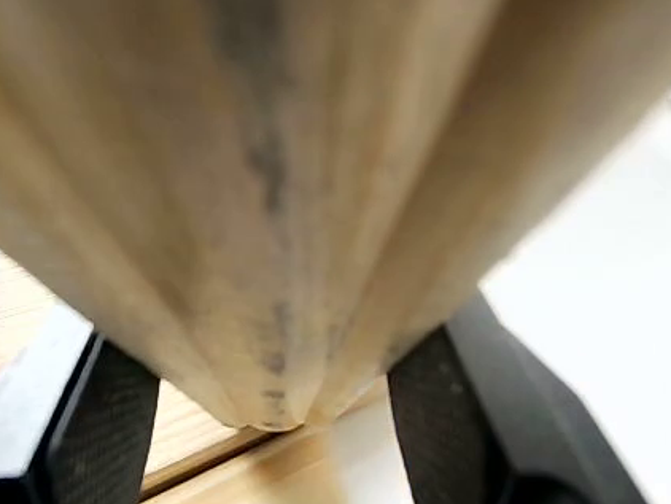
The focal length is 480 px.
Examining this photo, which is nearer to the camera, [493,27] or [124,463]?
[493,27]

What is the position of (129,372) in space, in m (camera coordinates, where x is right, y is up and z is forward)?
(-0.032, -0.019, 0.074)

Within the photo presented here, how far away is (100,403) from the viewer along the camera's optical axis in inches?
2.56

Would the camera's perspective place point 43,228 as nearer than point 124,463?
Yes

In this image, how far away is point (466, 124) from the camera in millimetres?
44

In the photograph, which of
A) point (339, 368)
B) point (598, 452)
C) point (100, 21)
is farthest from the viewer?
point (339, 368)

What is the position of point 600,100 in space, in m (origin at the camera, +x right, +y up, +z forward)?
(0.023, 0.013, 0.044)

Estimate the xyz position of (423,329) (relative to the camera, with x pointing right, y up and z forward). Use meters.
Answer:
(0.013, -0.011, 0.073)

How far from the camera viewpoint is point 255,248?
52 millimetres

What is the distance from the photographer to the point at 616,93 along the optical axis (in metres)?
0.043

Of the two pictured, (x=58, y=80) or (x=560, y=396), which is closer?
(x=58, y=80)

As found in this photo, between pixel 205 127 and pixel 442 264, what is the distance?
0.107 ft

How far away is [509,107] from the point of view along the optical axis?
43mm

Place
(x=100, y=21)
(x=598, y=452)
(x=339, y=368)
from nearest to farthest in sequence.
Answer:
(x=100, y=21), (x=598, y=452), (x=339, y=368)

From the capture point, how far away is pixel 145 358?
7.4 centimetres

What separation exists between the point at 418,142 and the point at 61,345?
0.180ft

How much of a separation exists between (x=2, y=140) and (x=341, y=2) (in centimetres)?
3.1

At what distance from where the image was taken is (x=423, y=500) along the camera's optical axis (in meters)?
0.077

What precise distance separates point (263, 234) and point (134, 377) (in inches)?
1.63

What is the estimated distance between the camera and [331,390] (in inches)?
3.46

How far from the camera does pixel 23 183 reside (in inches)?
1.67

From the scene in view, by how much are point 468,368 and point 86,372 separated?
5.0 centimetres

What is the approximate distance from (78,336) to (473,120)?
5.8 cm
